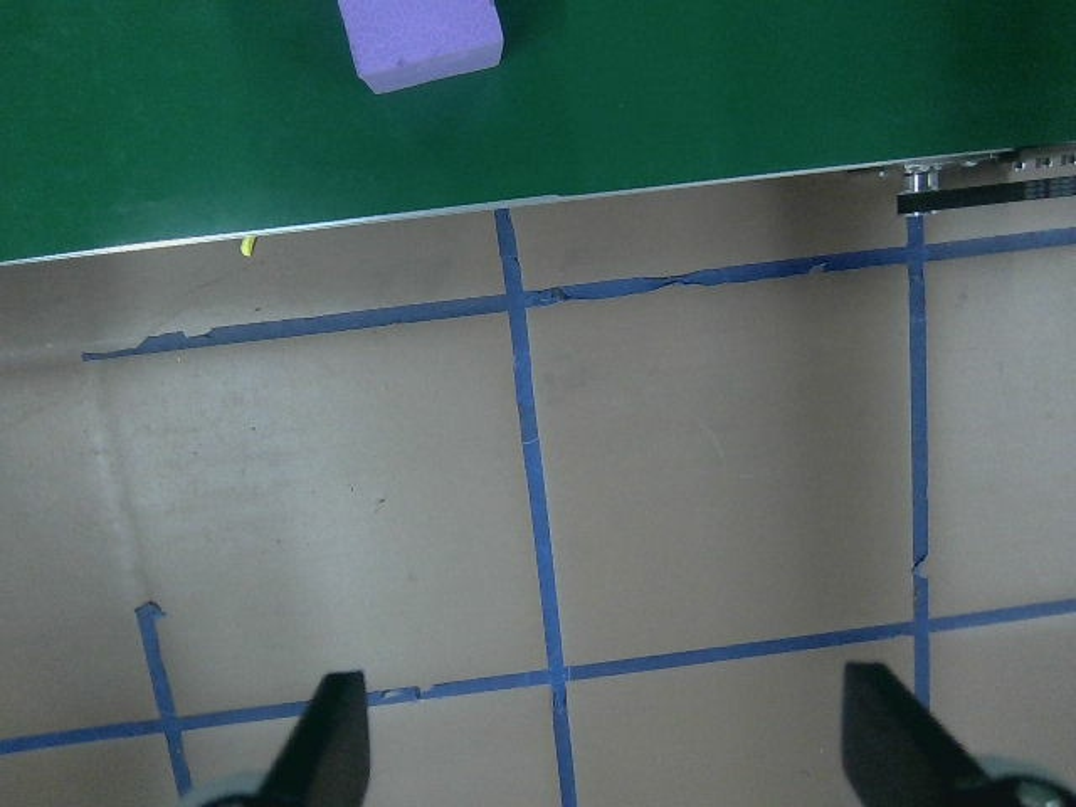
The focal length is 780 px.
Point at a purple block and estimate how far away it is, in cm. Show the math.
Location: (409, 42)
Endpoints: (350, 47), (501, 47)
Size in the image = 501 − 350 = 151 px
Physical size ≈ 6.6 cm
Depth = focal length × physical size / size in the image = 780 × 6.6 / 151 = 34.1 cm
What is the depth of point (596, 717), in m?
0.520
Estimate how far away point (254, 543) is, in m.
0.484
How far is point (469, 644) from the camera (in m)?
0.505
